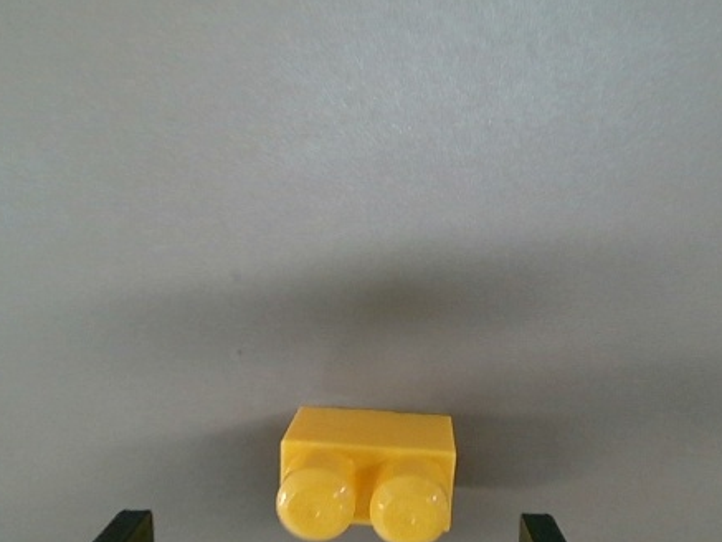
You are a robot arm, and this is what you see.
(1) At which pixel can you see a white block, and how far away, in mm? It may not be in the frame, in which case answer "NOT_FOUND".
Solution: NOT_FOUND
(2) The spot at (351, 189) from the block at (369, 471), distance? It may not be in the frame, in which case answer "NOT_FOUND".
Solution: 106 mm
